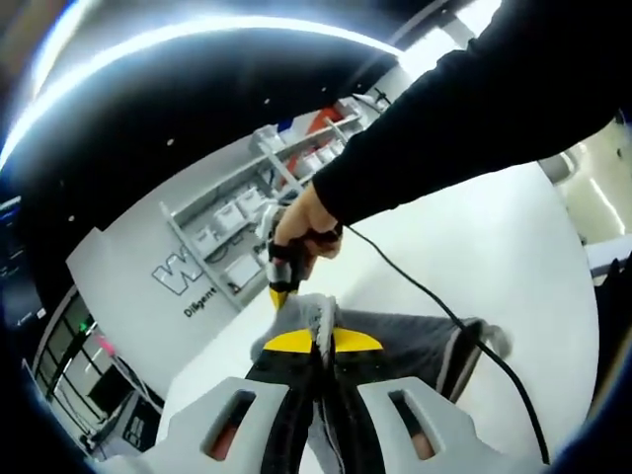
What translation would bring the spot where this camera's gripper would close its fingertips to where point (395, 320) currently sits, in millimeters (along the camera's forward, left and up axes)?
(116, -99, -56)

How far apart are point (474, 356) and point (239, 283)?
94.88 inches

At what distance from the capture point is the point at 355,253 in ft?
1.94

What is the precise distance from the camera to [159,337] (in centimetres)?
177.0

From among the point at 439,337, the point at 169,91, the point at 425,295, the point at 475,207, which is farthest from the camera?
the point at 169,91

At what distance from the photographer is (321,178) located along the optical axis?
25.7 centimetres

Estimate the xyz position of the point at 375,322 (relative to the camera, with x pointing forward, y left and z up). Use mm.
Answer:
(259, -76, -115)

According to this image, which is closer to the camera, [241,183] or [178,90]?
[178,90]

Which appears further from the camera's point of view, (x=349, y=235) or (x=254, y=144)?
(x=254, y=144)

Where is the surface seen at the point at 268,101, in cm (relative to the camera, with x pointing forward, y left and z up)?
(283.0, 83.7, 220.8)

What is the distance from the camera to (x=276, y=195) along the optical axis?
2647 millimetres

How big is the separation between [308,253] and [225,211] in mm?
2046

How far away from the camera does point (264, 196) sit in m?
3.07

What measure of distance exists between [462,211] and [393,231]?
209mm

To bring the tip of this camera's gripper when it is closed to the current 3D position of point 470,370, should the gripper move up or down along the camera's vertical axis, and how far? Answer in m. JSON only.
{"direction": "down", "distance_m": 0.064}

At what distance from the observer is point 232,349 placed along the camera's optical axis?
1.910 ft

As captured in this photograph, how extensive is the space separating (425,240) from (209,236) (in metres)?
2.25

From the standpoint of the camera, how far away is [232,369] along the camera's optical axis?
1.439 feet

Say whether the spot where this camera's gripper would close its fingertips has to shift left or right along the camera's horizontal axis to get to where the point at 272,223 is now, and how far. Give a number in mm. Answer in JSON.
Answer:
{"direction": "left", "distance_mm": 75}

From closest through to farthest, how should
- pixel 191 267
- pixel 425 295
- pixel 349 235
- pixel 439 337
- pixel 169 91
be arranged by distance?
pixel 439 337 → pixel 425 295 → pixel 349 235 → pixel 169 91 → pixel 191 267

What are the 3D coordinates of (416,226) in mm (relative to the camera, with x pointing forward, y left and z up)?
(447, -223, 23)

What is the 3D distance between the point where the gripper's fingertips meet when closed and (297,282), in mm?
233

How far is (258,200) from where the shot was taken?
2.35 m

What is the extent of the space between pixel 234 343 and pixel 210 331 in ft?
6.78

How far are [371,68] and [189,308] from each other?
19.773 ft

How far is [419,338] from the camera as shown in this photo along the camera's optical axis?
18.7cm

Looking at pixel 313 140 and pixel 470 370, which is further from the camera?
pixel 313 140
